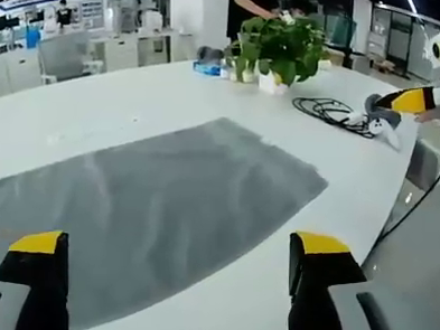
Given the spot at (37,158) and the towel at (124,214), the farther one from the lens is the spot at (37,158).
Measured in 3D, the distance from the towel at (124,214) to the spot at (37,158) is 10.9 inches.
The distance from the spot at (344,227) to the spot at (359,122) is 18.4 inches.
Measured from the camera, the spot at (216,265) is 11.3 inches away.
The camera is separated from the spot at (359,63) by 105.3 inches.
